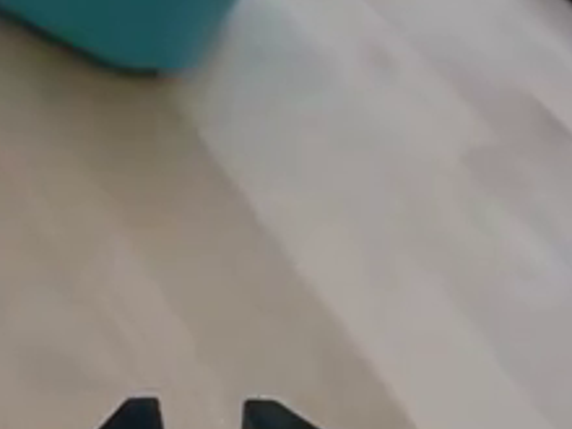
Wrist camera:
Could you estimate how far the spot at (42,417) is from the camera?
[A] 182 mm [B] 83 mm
A

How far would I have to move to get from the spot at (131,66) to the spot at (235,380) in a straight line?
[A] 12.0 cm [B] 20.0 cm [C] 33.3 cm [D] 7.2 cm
A

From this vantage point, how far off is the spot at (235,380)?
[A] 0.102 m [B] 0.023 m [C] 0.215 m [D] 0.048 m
C

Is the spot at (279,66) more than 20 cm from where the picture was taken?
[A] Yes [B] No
A

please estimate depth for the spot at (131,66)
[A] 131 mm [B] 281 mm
B

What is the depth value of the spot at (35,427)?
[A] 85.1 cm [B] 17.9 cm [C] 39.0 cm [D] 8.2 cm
B

